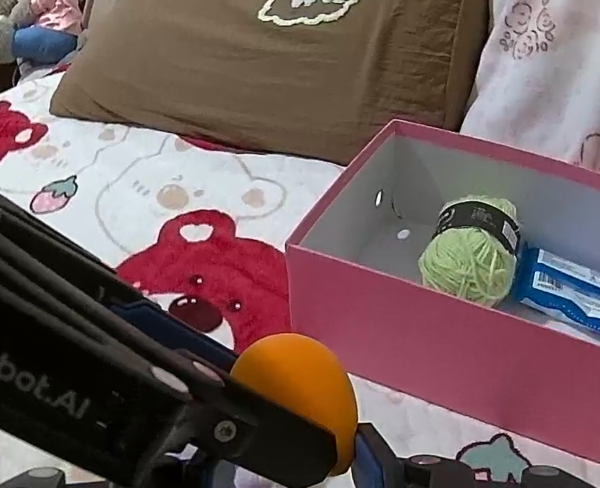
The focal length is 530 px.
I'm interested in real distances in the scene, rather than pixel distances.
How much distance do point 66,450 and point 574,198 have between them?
17.90 inches

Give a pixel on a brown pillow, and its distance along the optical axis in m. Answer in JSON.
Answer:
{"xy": [278, 48], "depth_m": 0.615}

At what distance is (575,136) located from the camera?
1.473 ft

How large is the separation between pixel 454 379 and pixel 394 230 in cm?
21.1

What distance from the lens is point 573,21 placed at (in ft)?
1.389

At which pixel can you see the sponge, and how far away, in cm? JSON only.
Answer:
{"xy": [296, 377], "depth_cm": 13.5}

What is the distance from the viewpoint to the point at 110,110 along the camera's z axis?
2.427 ft

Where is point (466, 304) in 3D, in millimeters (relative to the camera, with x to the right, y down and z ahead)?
(96, 33, 299)

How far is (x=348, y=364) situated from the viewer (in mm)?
391

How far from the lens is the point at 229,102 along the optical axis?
2.126ft

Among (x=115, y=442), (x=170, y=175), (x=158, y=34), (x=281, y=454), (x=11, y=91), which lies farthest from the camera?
(x=11, y=91)

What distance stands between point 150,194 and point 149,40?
0.271 m

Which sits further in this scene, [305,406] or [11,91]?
[11,91]

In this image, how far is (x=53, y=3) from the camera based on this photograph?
115.0 cm

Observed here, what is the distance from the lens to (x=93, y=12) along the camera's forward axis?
116.7cm

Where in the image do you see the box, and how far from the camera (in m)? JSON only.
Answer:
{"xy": [473, 388], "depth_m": 0.339}

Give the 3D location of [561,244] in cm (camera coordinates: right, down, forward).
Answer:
(24.1, -0.5, 45.8)

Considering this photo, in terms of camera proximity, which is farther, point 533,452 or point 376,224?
point 376,224

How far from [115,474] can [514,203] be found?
1.481 feet

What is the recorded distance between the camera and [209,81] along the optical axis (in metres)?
0.662
